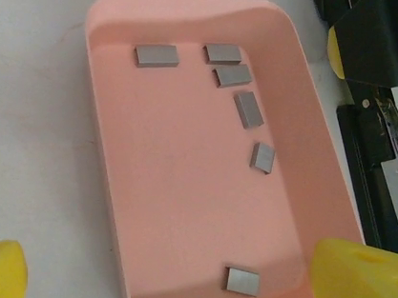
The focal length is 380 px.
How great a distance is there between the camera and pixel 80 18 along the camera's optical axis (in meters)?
0.218

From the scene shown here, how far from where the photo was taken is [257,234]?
9.12 inches

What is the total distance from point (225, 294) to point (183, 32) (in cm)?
15.6

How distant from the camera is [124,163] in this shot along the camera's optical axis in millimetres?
208

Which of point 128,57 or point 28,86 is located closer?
point 28,86

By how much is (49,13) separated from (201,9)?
3.58 inches

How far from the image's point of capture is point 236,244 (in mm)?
224

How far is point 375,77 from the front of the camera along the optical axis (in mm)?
231

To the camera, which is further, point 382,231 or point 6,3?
point 382,231

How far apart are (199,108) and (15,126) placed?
4.27 inches

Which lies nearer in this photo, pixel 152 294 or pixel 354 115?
pixel 152 294

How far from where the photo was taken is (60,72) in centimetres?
20.5

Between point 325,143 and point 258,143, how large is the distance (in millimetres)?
41

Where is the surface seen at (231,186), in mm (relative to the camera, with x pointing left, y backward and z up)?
(-19, -232, -22)

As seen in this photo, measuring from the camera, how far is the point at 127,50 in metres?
0.223

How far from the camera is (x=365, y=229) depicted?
267 mm

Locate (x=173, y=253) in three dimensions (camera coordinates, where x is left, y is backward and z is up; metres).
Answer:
(0.014, -0.207, -0.056)
